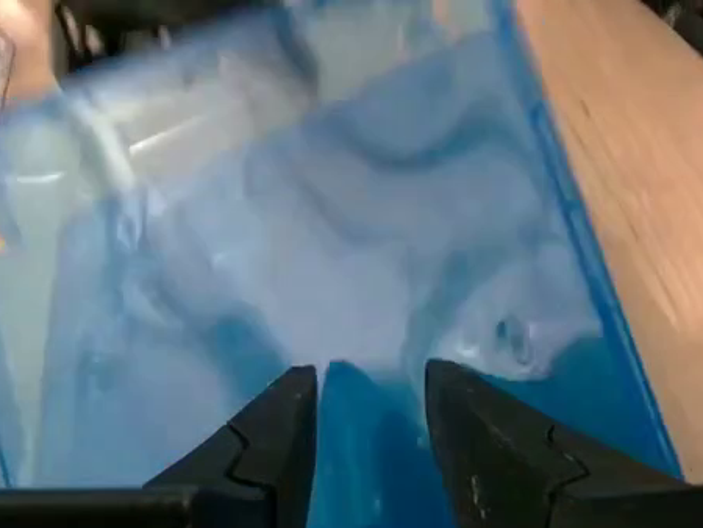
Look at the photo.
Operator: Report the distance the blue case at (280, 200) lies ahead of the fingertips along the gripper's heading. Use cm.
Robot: Approx. 5.9 cm.
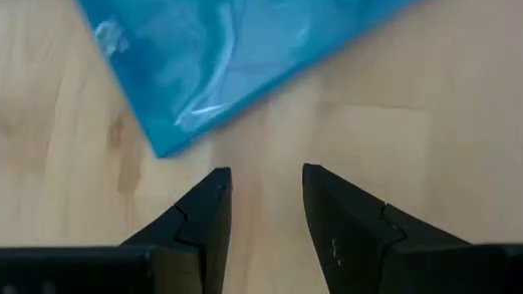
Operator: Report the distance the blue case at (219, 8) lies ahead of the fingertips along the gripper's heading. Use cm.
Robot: Approx. 7.8 cm.
